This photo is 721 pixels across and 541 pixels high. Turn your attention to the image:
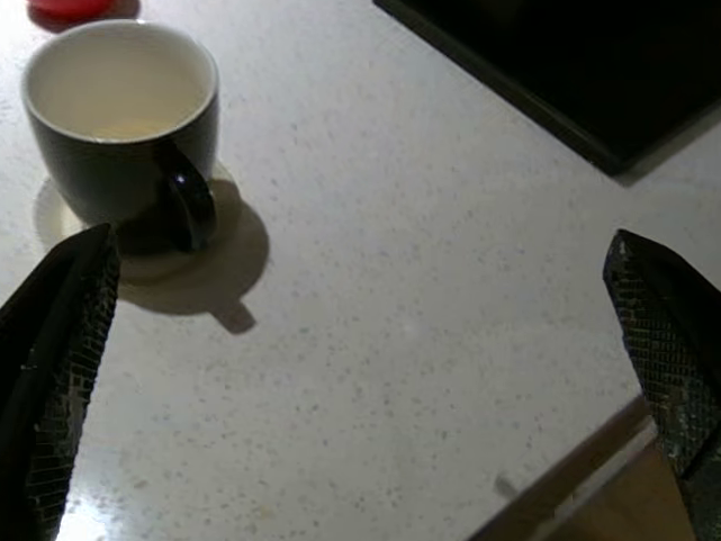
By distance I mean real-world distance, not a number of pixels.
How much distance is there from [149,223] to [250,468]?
13.3 cm

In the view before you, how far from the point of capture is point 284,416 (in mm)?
352

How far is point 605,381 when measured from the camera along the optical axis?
15.11 inches

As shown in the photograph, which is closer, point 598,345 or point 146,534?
point 146,534

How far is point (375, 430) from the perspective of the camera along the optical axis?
35.5 cm

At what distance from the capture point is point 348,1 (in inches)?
22.40

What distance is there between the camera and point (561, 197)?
460mm

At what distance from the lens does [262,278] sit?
400 mm

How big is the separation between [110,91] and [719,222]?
0.364 m

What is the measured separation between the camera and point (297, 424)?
0.351 m

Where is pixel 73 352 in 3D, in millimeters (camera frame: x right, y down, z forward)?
(-37, 11, 93)

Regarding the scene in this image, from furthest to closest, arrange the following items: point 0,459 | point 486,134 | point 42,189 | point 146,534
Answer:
point 486,134 > point 42,189 > point 146,534 > point 0,459

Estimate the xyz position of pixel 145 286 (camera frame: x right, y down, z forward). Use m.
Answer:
(-0.116, 0.008, 0.386)

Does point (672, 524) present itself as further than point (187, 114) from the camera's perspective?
Yes

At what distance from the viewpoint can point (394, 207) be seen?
445 millimetres

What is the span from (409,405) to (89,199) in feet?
0.616

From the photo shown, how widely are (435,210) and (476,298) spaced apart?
6.5 cm
